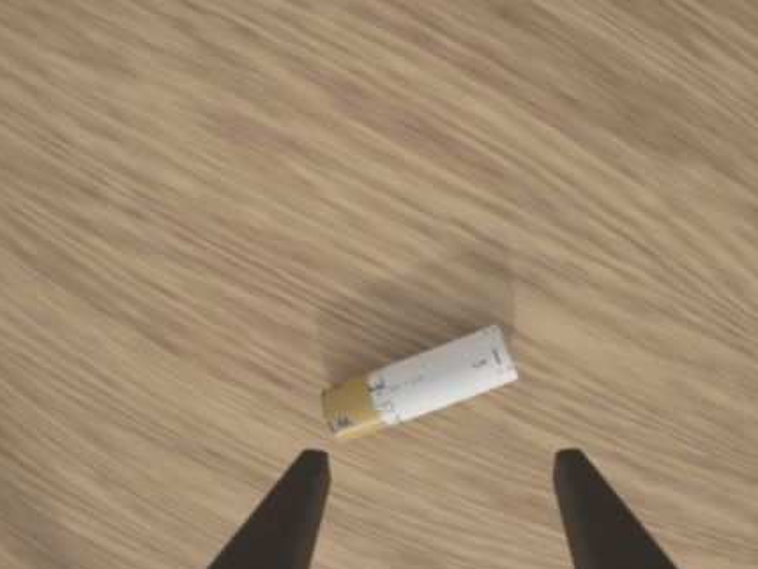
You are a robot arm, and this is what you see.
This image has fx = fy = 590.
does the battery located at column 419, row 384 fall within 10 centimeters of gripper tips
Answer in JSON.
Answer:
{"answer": true}
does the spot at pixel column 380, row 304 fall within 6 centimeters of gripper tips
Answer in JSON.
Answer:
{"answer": false}
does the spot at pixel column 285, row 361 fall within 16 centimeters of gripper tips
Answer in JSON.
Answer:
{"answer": true}
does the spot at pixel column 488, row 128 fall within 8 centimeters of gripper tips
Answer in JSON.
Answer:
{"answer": false}
